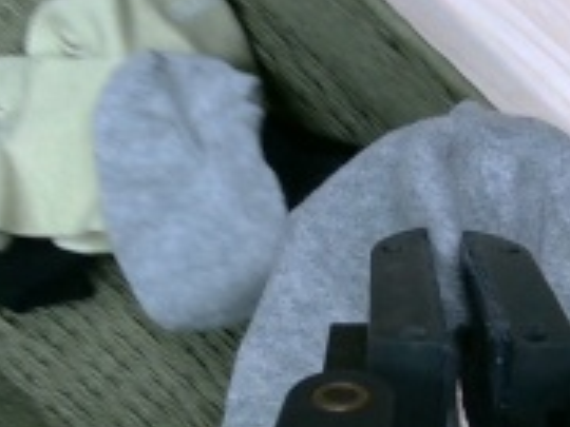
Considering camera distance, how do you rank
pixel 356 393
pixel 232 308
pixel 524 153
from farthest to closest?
1. pixel 232 308
2. pixel 524 153
3. pixel 356 393

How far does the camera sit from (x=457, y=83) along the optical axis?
209mm

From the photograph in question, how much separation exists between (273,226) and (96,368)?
135 millimetres

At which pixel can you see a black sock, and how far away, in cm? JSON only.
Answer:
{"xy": [26, 276], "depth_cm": 30.5}

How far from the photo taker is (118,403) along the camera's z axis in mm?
335

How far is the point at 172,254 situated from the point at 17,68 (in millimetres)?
121

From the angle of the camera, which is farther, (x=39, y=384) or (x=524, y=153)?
(x=39, y=384)

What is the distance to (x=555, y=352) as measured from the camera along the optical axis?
0.073 m

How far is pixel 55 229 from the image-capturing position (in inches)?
12.08

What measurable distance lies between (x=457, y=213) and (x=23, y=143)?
23.2 centimetres

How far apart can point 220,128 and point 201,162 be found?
0.019 meters

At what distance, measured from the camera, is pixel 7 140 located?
0.312 m

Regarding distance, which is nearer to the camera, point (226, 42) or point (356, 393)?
point (356, 393)

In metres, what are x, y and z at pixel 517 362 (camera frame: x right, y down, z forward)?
(0.026, 0.017, 0.074)

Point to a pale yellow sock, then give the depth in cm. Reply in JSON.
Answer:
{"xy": [42, 105], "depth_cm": 31.4}

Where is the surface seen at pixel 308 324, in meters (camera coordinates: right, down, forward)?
(0.005, 0.022, 0.135)

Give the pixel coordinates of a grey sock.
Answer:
(460,226)

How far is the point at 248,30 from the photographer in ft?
1.101

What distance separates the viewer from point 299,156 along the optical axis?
0.301 metres

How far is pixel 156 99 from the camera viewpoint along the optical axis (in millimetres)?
292
